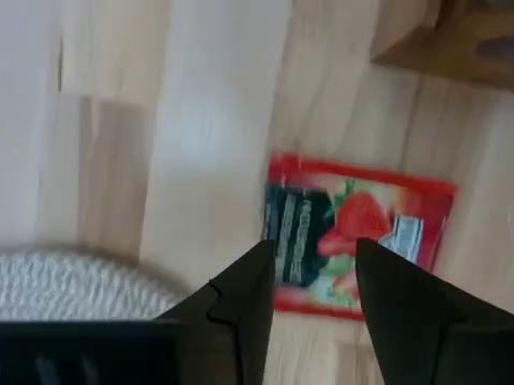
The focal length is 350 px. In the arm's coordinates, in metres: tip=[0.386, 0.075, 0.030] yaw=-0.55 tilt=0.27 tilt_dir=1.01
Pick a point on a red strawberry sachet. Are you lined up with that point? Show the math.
Red strawberry sachet: at (334, 203)
Where the gripper would land: (311, 237)
Gap right in the picture: about 0.009 m
Gap up in the picture: about 0.014 m
Picture right, in the arm's axes = (cos(yaw), sin(yaw)) = (cos(-0.55), sin(-0.55)) = (0.853, -0.523)
Picture up, in the arm's axes = (-sin(yaw), cos(yaw)) = (0.523, 0.853)
Move = gap right * picture right + gap up * picture up = 0.009 * (0.853, -0.523) + 0.014 * (0.523, 0.853) = (0.015, 0.007) m
Target = tip + move = (0.386, 0.075) + (0.015, 0.007) = (0.401, 0.082) m
Distance to move = sqrt(0.015^2 + 0.007^2) = 0.017 m
Lined up (within 0.02 m)? 0.017 < 0.02, so yes
